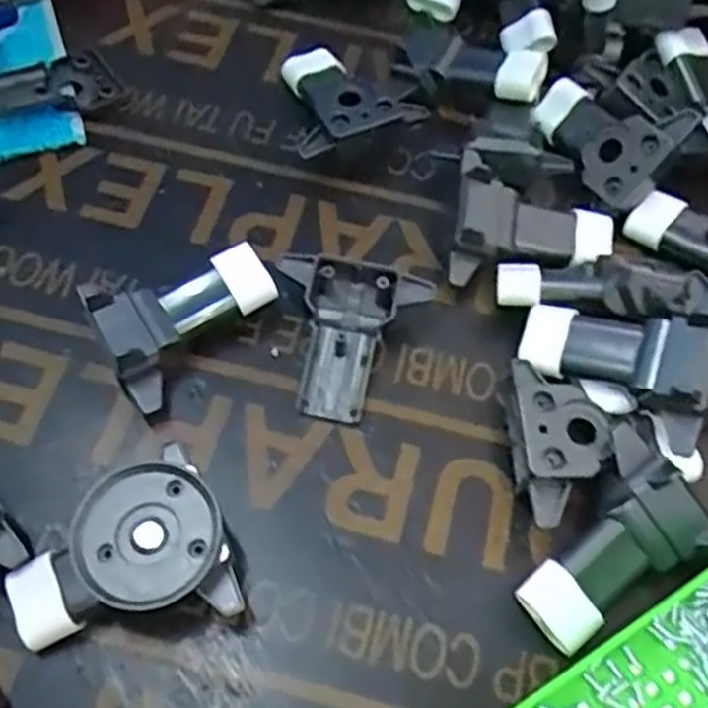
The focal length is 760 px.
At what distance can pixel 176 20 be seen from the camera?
0.37 metres

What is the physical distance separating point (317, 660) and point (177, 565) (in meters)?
0.05

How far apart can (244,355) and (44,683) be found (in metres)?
0.12

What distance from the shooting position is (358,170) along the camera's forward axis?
0.32 meters

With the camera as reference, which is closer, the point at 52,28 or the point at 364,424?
the point at 364,424

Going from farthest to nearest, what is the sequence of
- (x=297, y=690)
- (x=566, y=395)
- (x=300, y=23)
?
(x=300, y=23)
(x=566, y=395)
(x=297, y=690)

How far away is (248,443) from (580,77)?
0.22 meters

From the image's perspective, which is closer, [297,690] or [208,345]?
[297,690]

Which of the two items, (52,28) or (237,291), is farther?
(52,28)

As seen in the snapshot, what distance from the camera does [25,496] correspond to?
0.25 meters

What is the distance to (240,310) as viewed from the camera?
0.27 metres

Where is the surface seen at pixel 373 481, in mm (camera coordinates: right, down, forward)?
(7, 44, 261)

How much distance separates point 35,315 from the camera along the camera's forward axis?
28.3 centimetres

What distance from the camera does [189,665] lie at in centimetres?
23.0

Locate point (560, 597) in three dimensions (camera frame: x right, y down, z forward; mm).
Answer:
(64, 75, 232)

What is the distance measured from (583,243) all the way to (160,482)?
184 millimetres

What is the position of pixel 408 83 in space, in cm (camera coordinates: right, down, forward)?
(2.5, -12.4, 34.6)

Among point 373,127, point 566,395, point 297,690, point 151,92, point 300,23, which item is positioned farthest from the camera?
point 300,23

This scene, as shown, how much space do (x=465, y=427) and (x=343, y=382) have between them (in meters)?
0.05

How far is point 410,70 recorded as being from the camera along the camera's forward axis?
1.117ft

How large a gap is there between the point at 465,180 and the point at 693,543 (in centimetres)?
15.4

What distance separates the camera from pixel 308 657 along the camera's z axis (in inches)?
9.14

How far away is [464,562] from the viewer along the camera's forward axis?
25.0cm
